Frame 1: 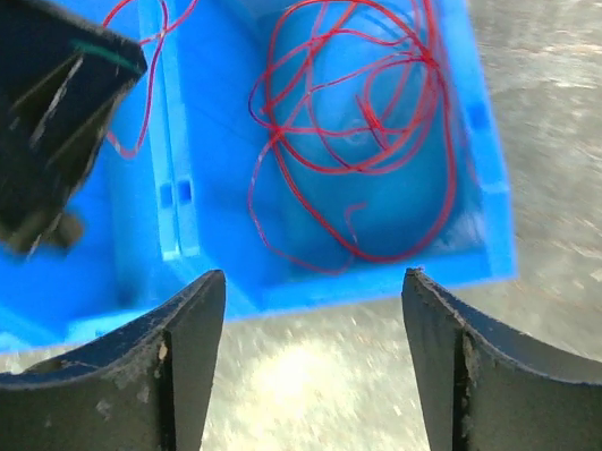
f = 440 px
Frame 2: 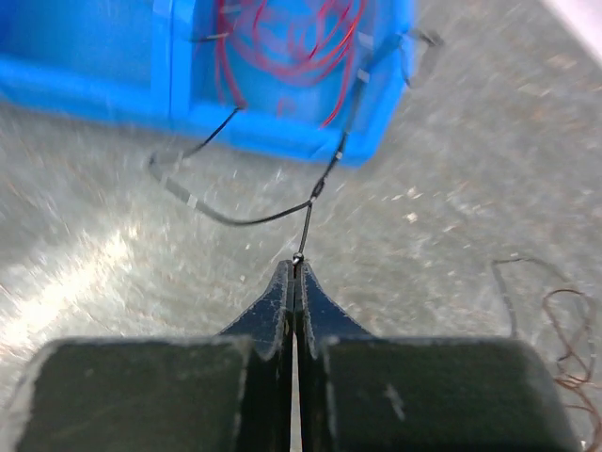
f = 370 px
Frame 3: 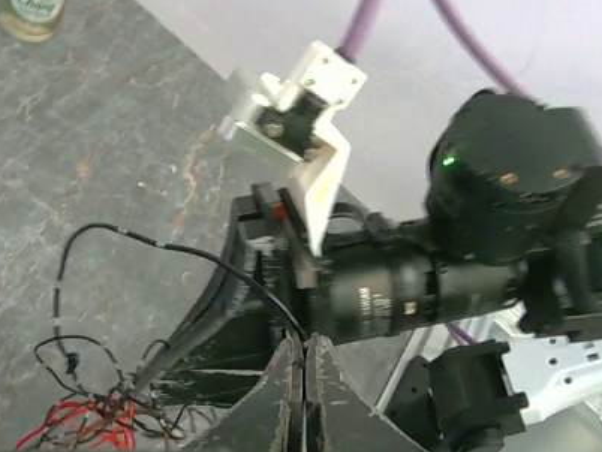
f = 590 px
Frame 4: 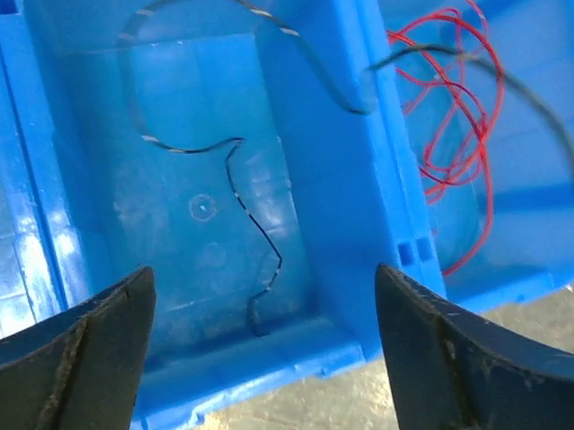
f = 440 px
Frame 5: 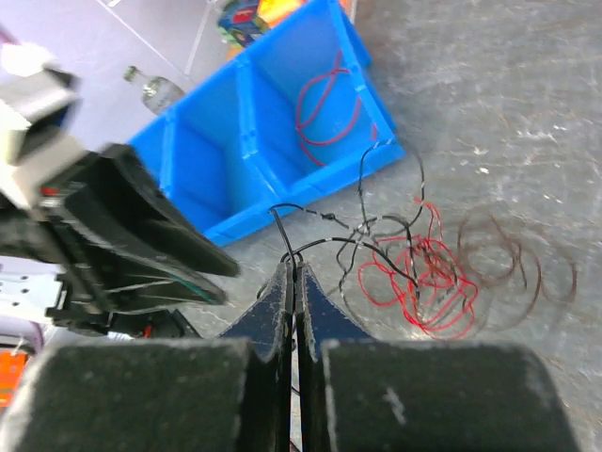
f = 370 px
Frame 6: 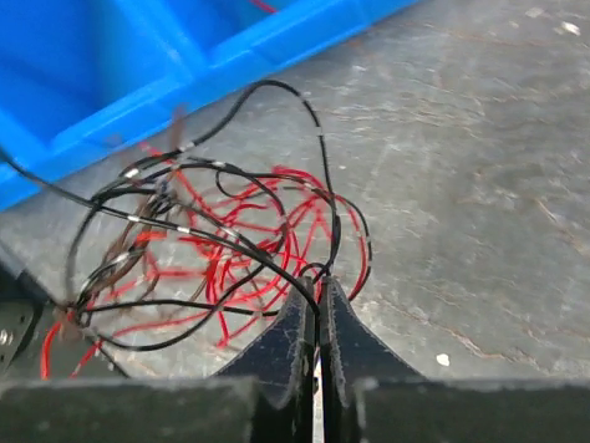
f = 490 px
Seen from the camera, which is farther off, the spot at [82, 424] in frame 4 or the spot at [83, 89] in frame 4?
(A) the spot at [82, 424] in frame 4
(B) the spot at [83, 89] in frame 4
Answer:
(B)
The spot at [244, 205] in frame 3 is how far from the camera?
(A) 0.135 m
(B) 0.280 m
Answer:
(B)
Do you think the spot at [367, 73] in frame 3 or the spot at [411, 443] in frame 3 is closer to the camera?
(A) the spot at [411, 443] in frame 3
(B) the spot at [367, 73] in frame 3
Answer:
(A)
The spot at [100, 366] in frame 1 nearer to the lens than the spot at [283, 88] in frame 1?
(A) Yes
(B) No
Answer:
(A)
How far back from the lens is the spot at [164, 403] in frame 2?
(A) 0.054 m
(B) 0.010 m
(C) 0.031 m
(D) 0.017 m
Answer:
(C)
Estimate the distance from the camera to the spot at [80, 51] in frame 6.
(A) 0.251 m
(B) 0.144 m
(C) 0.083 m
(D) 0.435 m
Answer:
(D)
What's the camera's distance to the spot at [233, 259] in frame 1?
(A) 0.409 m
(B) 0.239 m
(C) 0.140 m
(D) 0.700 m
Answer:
(B)
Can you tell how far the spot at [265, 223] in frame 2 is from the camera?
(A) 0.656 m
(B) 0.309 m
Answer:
(B)
